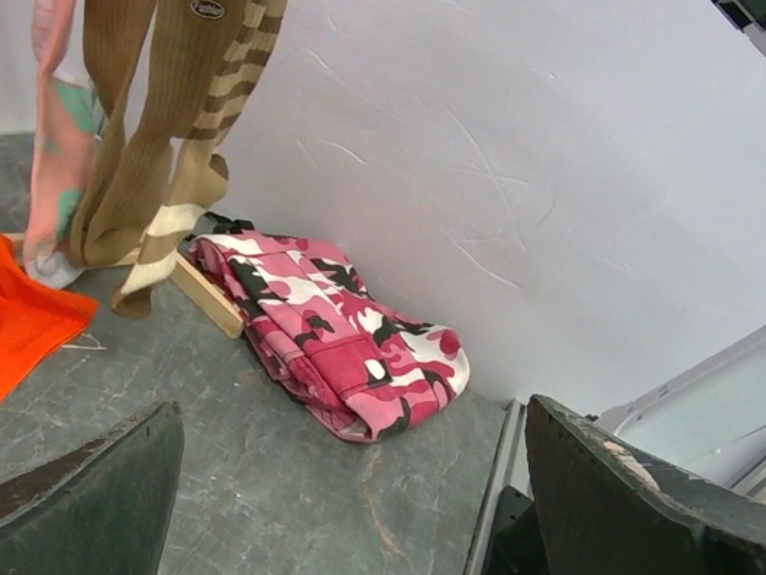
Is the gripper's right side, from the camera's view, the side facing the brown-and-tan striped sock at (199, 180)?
no

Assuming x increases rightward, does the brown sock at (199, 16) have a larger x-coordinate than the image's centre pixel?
no

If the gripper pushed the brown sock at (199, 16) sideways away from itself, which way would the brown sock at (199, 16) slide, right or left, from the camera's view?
left

